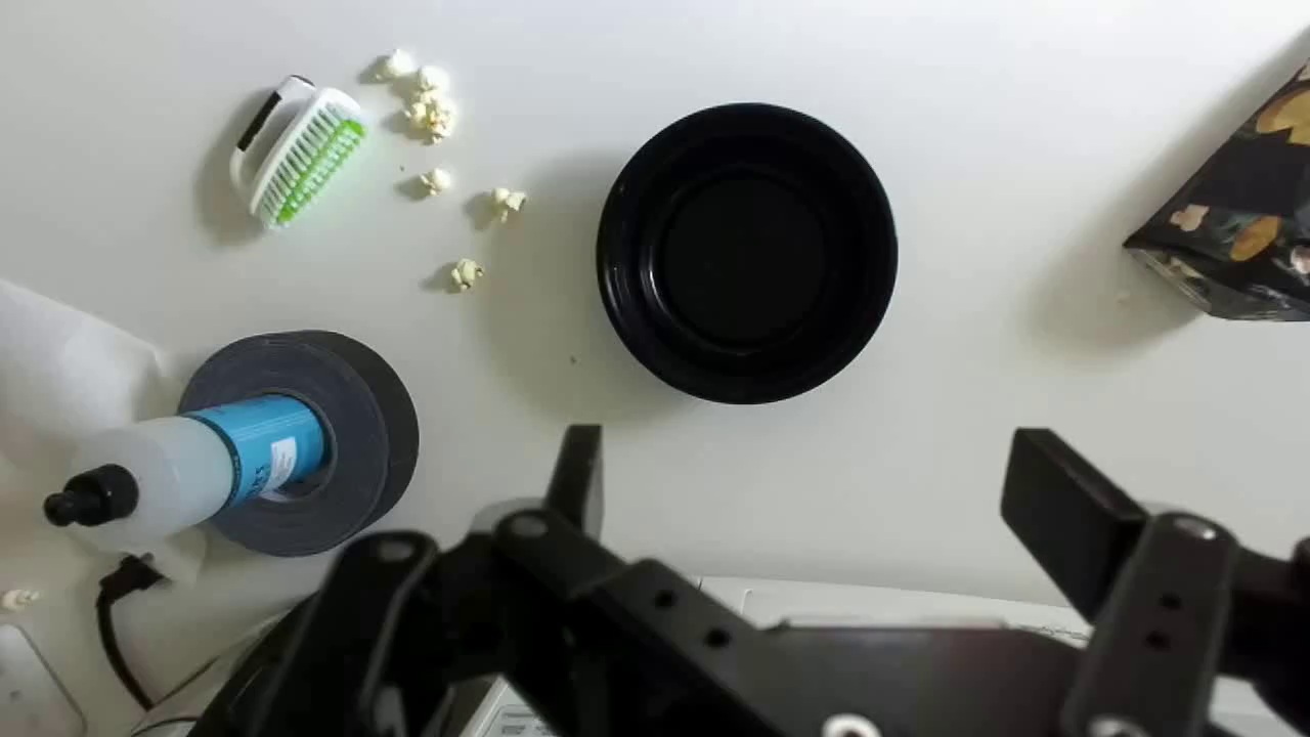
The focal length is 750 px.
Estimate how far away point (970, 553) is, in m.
0.517
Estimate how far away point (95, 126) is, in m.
0.547
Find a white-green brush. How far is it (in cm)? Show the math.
Location: (311, 114)
Edge pixels: (248, 200), (339, 90)
Size in the image = √((339 - 248)² + (200 - 90)²) = 143 px
Physical size ≈ 9.7 cm
Distance = focal length × physical size / size in the image = 750 × 9.7 / 143 = 50.9 cm
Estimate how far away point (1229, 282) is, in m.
0.416
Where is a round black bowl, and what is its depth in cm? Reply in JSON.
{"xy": [748, 233], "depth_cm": 50.3}
